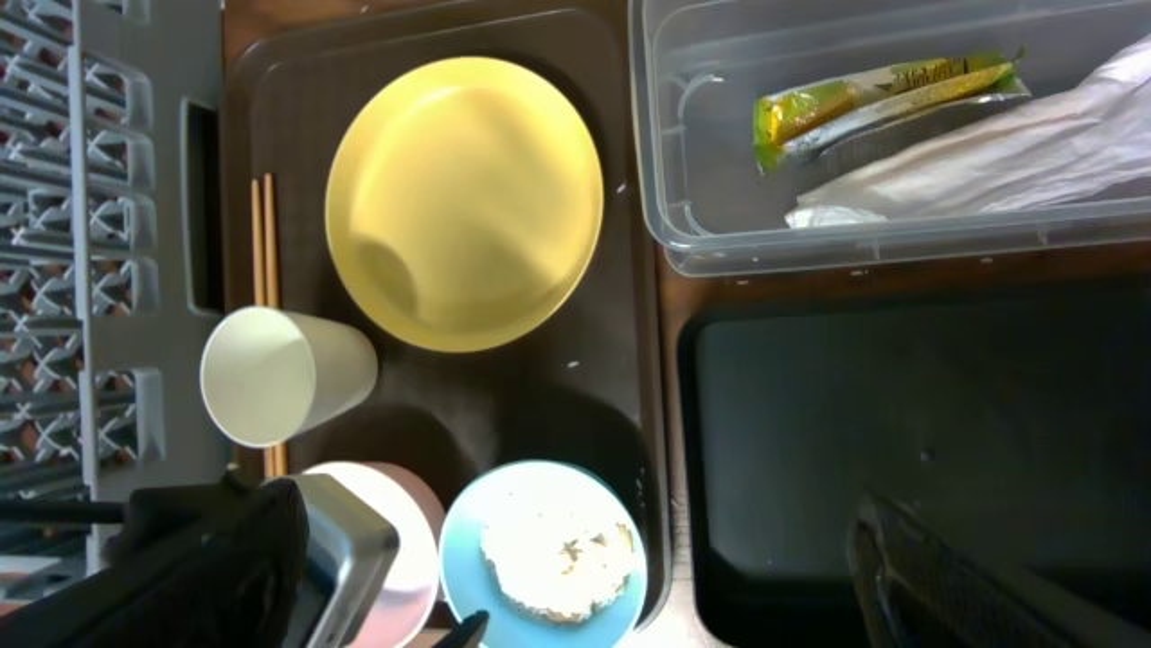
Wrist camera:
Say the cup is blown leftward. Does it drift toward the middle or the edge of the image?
the edge
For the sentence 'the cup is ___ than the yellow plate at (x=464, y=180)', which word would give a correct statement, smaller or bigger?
smaller
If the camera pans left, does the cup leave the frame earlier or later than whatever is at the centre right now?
later
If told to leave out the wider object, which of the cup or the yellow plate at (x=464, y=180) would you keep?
the cup
